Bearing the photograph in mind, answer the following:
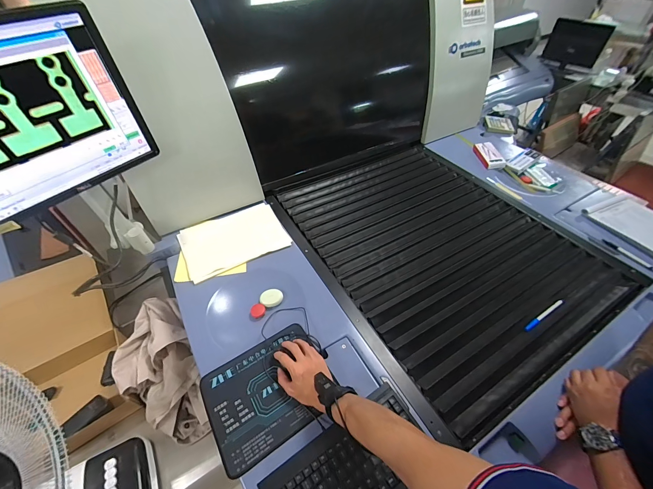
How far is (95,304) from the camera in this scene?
103.8cm

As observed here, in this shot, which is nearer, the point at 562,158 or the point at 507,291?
the point at 507,291

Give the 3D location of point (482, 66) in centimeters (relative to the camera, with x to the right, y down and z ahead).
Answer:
(64.2, -73.0, 115.5)

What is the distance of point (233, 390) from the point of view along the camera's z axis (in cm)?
60.2

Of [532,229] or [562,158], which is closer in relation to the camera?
[532,229]

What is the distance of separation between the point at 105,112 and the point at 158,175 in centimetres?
25.9

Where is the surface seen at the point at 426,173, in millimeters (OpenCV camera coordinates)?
(411, -292, 1153)

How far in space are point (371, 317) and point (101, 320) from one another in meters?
0.995

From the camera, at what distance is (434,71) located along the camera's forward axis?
3.634 ft

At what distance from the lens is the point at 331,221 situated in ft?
3.249

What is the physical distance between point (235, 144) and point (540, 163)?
118.6 centimetres

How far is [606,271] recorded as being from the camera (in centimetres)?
82.9

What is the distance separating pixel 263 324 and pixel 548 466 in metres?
0.659

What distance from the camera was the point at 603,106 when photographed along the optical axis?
6.553ft

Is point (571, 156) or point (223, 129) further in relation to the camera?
point (571, 156)

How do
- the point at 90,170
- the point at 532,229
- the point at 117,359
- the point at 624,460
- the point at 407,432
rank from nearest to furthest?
the point at 407,432 → the point at 624,460 → the point at 90,170 → the point at 117,359 → the point at 532,229

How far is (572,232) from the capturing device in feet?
3.004

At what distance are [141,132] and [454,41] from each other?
3.726 ft

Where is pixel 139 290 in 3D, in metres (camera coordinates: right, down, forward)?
(-0.891, 0.218, 1.343)

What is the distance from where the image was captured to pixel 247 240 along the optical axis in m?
0.913

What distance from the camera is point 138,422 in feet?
2.653

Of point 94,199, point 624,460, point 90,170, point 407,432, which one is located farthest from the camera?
point 94,199

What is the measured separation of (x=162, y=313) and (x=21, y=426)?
1.262 feet
